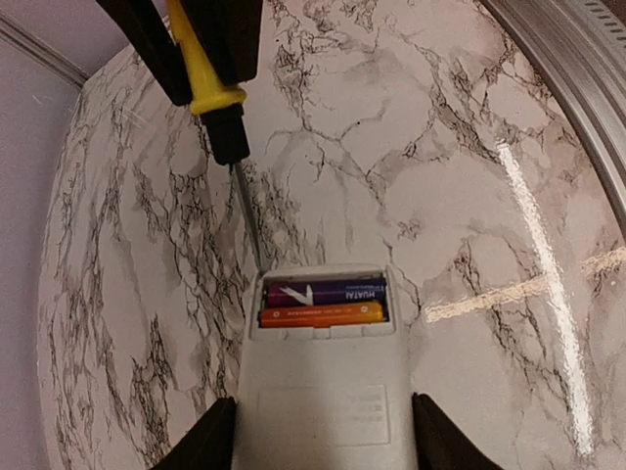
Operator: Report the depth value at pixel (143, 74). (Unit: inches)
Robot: Estimated at 16.9 in.
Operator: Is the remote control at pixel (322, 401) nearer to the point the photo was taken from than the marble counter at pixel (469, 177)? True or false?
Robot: True
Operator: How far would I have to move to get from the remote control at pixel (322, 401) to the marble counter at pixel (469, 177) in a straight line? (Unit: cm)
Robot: The distance is about 18.2 cm.
